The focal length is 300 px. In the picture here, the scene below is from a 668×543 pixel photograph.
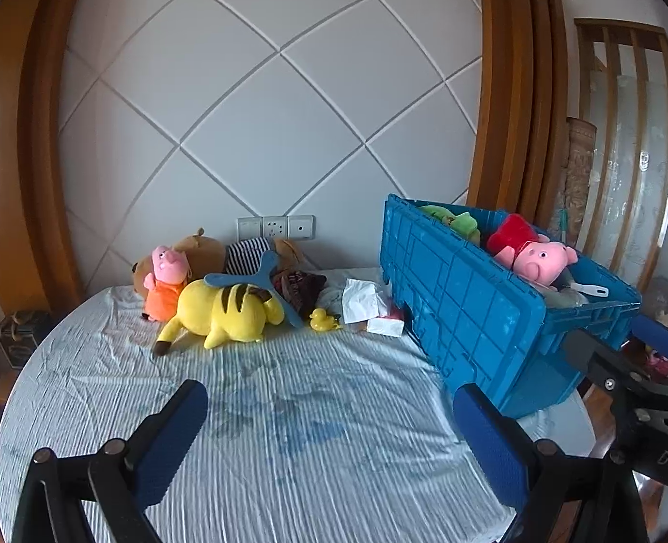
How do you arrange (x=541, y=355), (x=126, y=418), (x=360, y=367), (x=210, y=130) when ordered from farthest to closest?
(x=210, y=130)
(x=360, y=367)
(x=126, y=418)
(x=541, y=355)

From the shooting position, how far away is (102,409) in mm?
409

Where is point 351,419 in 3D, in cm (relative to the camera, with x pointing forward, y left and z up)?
(49.0, -3.3, -26.7)

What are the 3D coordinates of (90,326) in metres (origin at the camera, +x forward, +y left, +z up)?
(0.625, 0.690, -0.139)

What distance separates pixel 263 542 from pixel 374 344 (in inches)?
19.79

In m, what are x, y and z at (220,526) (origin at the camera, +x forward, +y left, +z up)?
(0.275, 0.157, -0.349)

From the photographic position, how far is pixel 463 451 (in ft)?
1.383

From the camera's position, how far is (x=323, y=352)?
658mm

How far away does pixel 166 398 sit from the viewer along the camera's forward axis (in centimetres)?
47.6

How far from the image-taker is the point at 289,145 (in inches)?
35.08

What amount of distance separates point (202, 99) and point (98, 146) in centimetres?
38.2

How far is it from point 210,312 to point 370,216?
2.232ft

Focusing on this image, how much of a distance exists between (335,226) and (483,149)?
64.4cm

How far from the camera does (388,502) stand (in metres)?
0.340

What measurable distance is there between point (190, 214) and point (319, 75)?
0.617 m

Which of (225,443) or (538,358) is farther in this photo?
(225,443)

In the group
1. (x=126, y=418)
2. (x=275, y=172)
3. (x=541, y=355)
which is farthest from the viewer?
(x=275, y=172)

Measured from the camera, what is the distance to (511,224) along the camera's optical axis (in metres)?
0.545

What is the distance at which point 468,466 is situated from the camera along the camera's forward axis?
39.2 cm

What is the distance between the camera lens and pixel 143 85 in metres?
0.650

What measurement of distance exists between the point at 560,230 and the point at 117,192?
1891mm

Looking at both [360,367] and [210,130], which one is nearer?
[360,367]

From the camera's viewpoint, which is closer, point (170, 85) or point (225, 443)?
point (225, 443)
